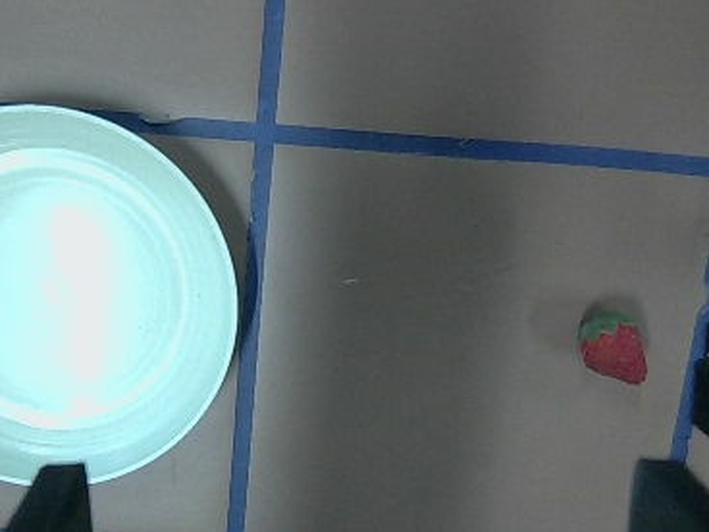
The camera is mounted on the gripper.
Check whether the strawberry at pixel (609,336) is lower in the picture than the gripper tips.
no
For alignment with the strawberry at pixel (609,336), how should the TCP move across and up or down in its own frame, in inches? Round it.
right: 5 in, then down: 2 in
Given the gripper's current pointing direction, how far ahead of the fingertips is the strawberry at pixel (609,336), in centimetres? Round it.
approx. 29 cm
